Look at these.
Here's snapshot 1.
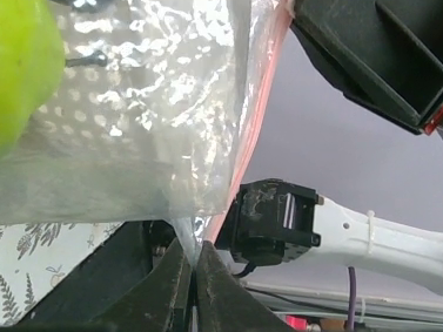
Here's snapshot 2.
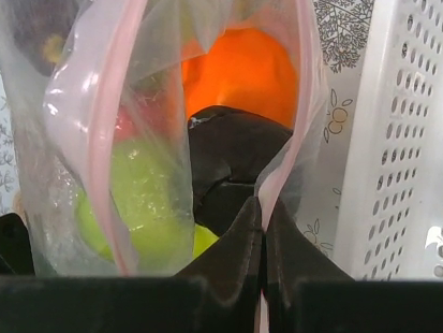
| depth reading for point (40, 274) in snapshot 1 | 268 mm. |
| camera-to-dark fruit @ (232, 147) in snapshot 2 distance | 196 mm. |
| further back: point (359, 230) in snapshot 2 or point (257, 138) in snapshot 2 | Point (257, 138) in snapshot 2. |
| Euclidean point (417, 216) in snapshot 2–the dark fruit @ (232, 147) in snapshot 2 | 115 mm. |
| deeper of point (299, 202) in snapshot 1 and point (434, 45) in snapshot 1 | Point (299, 202) in snapshot 1. |
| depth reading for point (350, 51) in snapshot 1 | 180 mm. |
